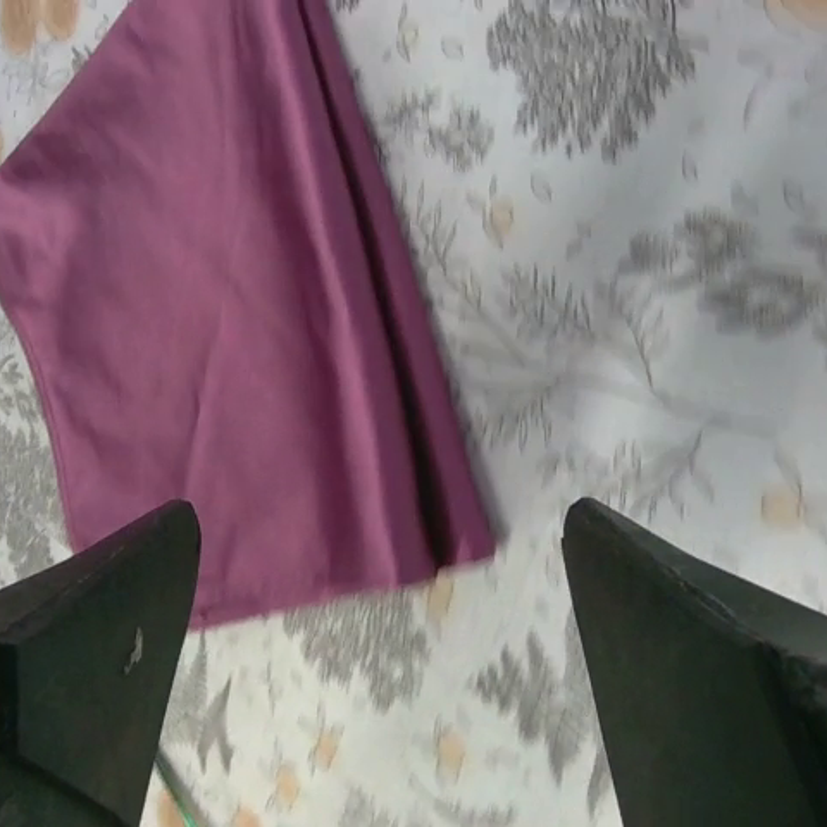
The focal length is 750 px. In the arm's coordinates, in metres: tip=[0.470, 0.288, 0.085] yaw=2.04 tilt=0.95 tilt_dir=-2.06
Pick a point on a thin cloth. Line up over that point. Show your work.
Thin cloth: pixel (192, 248)
Spot straight below the gripper: (564, 451)
Offset right in the picture: about -0.162 m
Offset up in the picture: about 0.064 m
Picture right, in the arm's axes = (cos(yaw), sin(yaw)) = (cos(2.04), sin(2.04)) = (-0.452, 0.892)
Picture up, in the arm's axes = (-sin(yaw), cos(yaw)) = (-0.892, -0.452)
Move = offset right * picture right + offset up * picture up = -0.162 * (-0.452, 0.892) + 0.064 * (-0.892, -0.452) = (0.016, -0.173) m
New position = tip + move = (0.470, 0.288) + (0.016, -0.173) = (0.486, 0.115) m
Length of the move = sqrt(0.016^2 + (-0.173)^2) = 0.174 m
Already lined up (within 0.02 m)? 0.174 >= 0.02, so no
